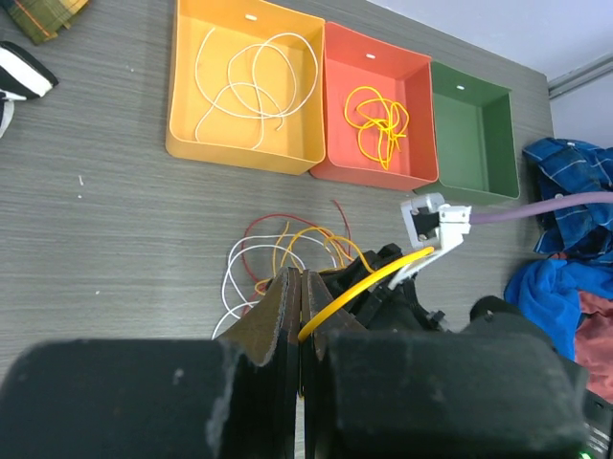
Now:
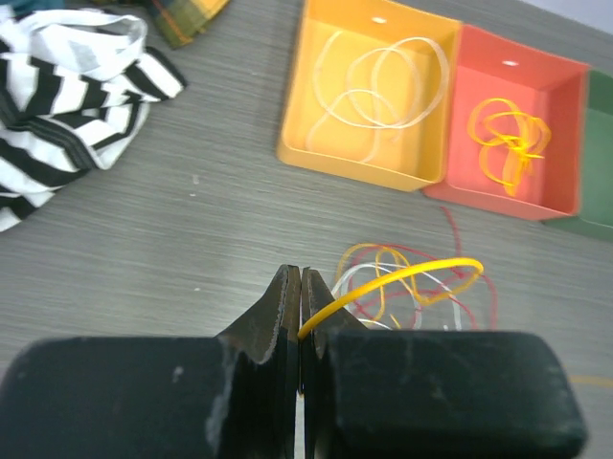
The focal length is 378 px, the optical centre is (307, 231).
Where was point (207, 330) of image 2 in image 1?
[114, 333]
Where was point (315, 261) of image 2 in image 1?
[219, 249]
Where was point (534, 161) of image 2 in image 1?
[400, 139]
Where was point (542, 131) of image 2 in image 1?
[403, 114]
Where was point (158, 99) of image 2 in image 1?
[24, 98]
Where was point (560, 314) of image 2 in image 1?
[438, 267]
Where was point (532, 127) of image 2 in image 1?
[395, 111]
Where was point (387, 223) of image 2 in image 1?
[282, 205]
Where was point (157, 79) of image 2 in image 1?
[21, 76]
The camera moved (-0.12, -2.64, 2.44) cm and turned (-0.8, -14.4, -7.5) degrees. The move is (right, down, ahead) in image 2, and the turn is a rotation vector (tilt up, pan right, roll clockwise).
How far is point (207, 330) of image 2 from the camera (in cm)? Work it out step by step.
Same point in image 1: (114, 333)
Lens distortion: small
Corrected for the turn = (114, 333) rotated by (0.8, 14.4, 7.5) degrees = (212, 301)
Parallax in y = 301 − 330 = -29 px
Pixels from centre = 301 − 231 = 70 px
Depth = (focal length × move down − pixels from centre × move ahead) ÷ parallax = (378 × (-2.64) − 70 × 2.44) ÷ (-29) = (-997.92 − 170.8) ÷ (-29) = -1168.72 ÷ (-29) = 40.3 cm
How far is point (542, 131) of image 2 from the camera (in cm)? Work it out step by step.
Same point in image 1: (403, 114)
Lens distortion: small
Corrected for the turn = (403, 114) rotated by (0.8, 14.4, 7.5) degrees = (531, 117)
Parallax in y = 117 − 131 = -14 px
Pixels from centre = 117 − 231 = -114 px
Depth = (focal length × move down − pixels from centre × move ahead) ÷ parallax = (378 × (-2.64) − (-114) × 2.44) ÷ (-14) = (-997.92 − (-278.16)) ÷ (-14) = -719.76 ÷ (-14) = 51.4 cm
